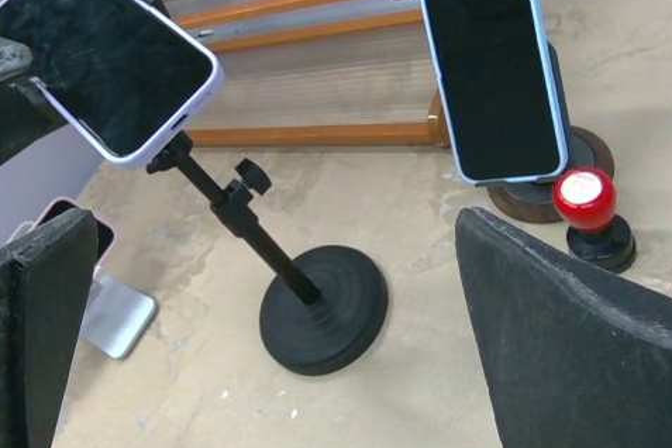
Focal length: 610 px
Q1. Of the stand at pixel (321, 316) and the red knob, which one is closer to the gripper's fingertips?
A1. red knob

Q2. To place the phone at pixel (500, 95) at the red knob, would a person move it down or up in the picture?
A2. down

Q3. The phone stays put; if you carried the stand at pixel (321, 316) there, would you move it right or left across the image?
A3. right

